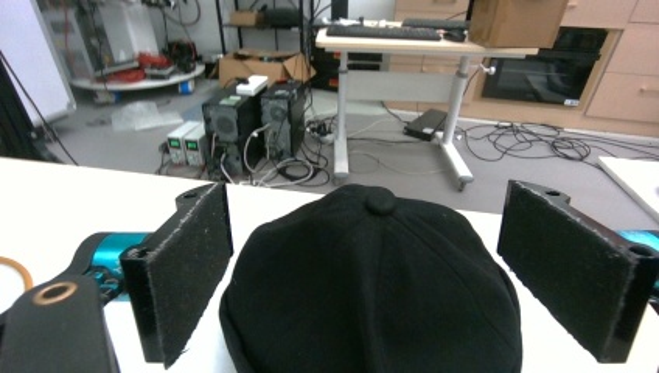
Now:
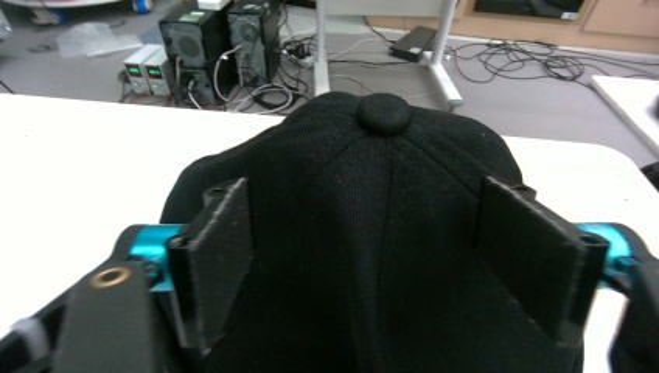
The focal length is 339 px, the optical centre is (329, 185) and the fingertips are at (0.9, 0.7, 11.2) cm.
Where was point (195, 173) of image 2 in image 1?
[262, 233]
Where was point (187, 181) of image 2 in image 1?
[257, 238]
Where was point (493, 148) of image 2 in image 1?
[452, 224]
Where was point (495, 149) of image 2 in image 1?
[453, 224]
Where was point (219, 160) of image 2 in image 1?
[279, 226]
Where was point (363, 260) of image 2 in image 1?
[367, 286]
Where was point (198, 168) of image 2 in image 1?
[264, 230]
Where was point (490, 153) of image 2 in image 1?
[449, 226]
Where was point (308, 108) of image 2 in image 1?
[336, 195]
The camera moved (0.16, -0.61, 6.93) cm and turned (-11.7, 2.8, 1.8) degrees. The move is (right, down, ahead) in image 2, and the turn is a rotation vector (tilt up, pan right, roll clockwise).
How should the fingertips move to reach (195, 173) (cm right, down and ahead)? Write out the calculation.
In image 1: (262, 233)
Lens distortion: small
Without the rotation = (262, 233) rotated by (11.7, -2.8, -1.8) degrees = (246, 166)
Shift in x = 246 − 195 = 51 px
Pixels from centre = 246 − 329 = -83 px
Depth = (focal length × move right − pixels from centre × move ahead) ÷ shift = (339 × 0.16 − (-83) × 6.93) ÷ 51 = (54.24 − (-575.19)) ÷ 51 = 629.43 ÷ 51 = 12.3 cm
Right of the camera = (x − centre x) × depth ÷ focal length = (195 − 329) × 12.3 ÷ 339 = -4.9 cm
Down from the camera = (y − centre y) × depth ÷ focal length = (173 − 185) × 12.3 ÷ 339 = -0.4 cm
Offset = (right, down, depth) − fingertips = (-4.9, -0.4, 12.3) − (0.9, 0.7, 11.2) = (-5.8, -1.1, 1.1) cm
Would the fingertips close on that exact spot? no
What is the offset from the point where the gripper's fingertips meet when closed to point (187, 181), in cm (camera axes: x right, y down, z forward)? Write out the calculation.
In image 1: (257, 238)
Lens distortion: small
Without the rotation = (257, 238) rotated by (11.7, -2.8, -1.8) degrees = (241, 171)
Shift in x = 241 − 187 = 54 px
Pixels from centre = 241 − 329 = -88 px
Depth = (focal length × move right − pixels from centre × move ahead) ÷ shift = (339 × 0.16 − (-88) × 6.93) ÷ 54 = (54.24 − (-609.84)) ÷ 54 = 664.08 ÷ 54 = 12.3 cm
Right of the camera = (x − centre x) × depth ÷ focal length = (187 − 329) × 12.3 ÷ 339 = -5.2 cm
Down from the camera = (y − centre y) × depth ÷ focal length = (181 − 185) × 12.3 ÷ 339 = -0.1 cm
Offset = (right, down, depth) − fingertips = (-5.2, -0.1, 12.3) − (0.9, 0.7, 11.2) = (-6.1, -0.8, 1.1) cm
Would the fingertips close on that exact spot? no
